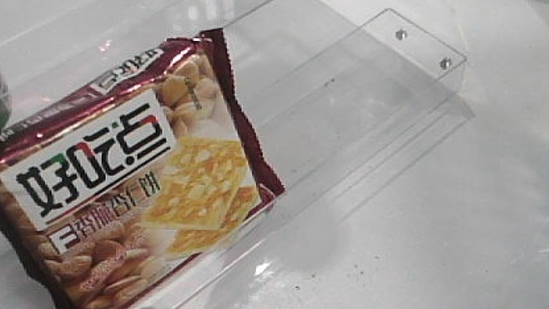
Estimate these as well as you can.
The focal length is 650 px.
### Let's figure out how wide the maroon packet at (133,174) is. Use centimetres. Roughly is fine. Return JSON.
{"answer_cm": 14}

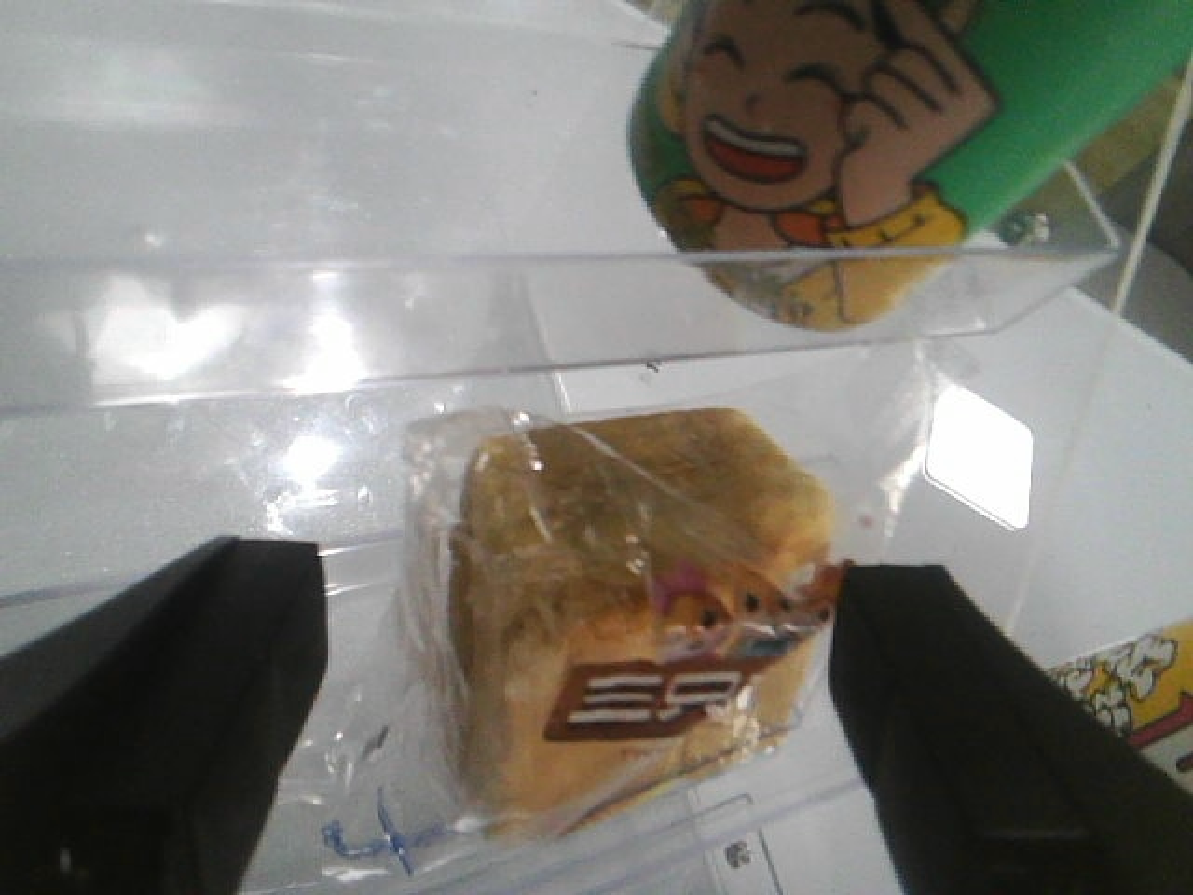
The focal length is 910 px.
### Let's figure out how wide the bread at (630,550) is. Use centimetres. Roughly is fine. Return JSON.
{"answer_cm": 6}

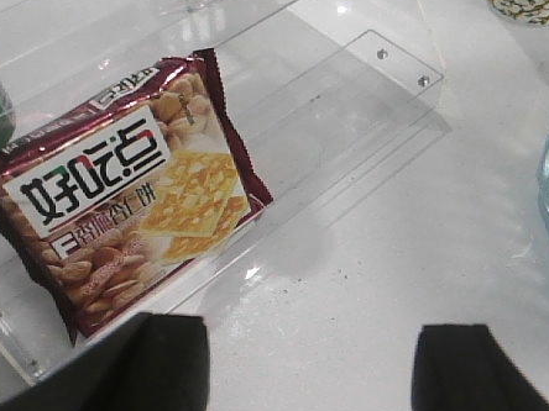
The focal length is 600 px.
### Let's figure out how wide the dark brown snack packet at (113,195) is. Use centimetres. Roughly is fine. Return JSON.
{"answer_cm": 13}

